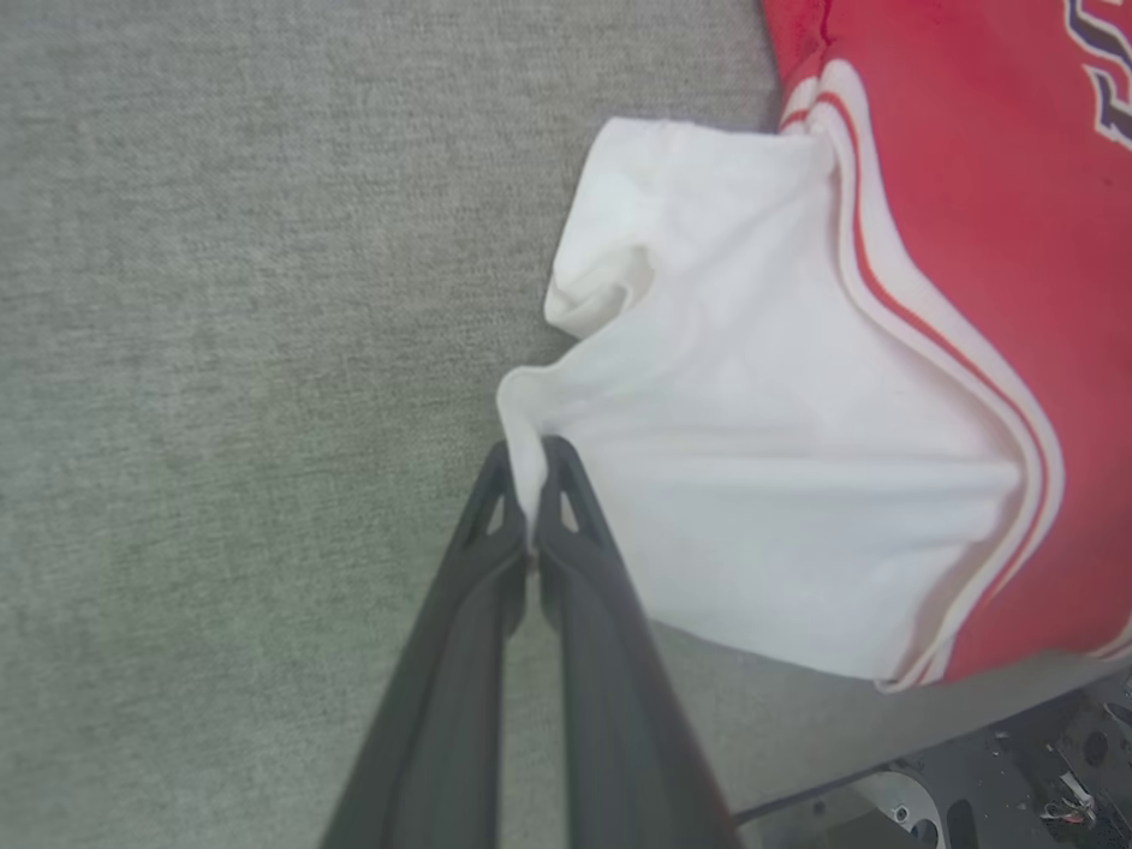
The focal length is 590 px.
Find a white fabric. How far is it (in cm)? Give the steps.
Pixel: (802, 466)
Edges: (684, 628), (836, 235)
Span in the image = sqrt((836 - 684)^2 + (628 - 235)^2) = 421 px
Real span ≈ 9.6 cm
Depth = focal length * real span / span in the image = 590 * 9.6 / 421 = 13.5 cm
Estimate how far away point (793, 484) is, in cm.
12.8
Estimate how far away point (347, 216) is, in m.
0.116
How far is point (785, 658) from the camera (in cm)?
13.8
